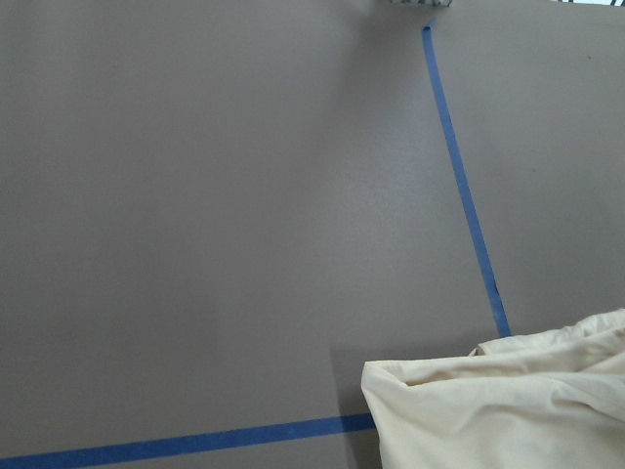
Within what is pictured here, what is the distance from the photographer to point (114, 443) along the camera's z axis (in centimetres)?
28.1

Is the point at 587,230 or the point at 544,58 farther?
the point at 544,58

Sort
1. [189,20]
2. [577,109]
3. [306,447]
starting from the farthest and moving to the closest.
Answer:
[577,109], [189,20], [306,447]

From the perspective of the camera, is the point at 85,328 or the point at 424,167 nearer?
the point at 85,328

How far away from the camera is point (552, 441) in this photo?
31.9 cm

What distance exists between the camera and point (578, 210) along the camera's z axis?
1.336ft

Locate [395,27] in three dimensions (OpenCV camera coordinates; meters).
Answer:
(0.082, -0.207, 0.450)

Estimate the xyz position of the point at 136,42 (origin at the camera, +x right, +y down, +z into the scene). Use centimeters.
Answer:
(-15.3, -16.8, 39.2)

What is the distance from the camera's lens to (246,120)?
0.382 metres

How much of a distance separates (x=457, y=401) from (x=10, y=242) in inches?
12.97

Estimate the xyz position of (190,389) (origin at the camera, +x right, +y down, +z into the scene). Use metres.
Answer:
(-0.081, 0.100, 0.300)

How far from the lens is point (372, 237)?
1.190 feet

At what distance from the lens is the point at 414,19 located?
45.9cm

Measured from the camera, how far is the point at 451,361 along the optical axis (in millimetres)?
325

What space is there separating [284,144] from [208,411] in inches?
8.43

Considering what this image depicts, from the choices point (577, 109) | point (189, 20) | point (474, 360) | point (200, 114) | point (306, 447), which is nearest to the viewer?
point (306, 447)

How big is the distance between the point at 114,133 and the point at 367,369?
26.4cm

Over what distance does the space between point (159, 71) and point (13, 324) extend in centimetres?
22.7

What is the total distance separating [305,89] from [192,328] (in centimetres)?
22.8

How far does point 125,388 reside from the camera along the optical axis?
0.293 metres

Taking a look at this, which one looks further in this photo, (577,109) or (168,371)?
(577,109)

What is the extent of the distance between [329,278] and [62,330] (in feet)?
0.609

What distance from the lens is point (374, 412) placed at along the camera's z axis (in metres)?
0.307
